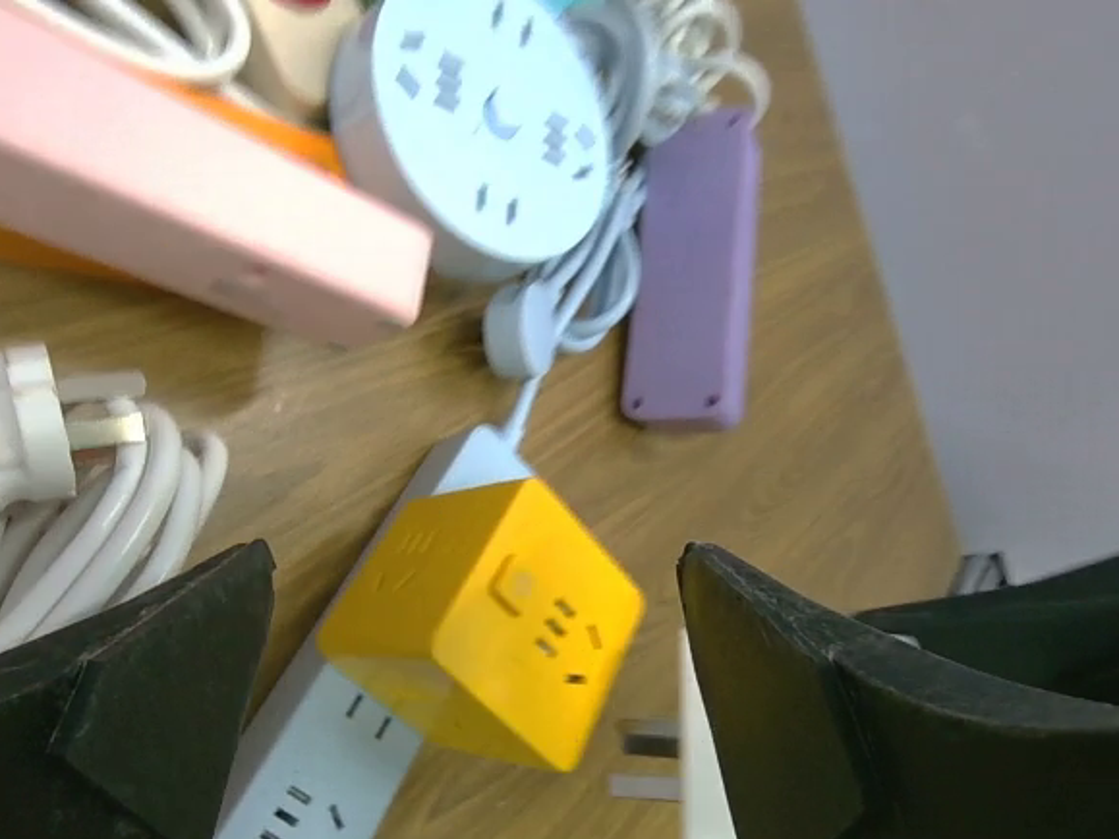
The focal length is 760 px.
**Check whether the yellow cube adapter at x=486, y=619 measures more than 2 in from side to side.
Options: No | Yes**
Yes

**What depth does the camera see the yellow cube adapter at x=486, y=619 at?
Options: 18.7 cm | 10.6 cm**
18.7 cm

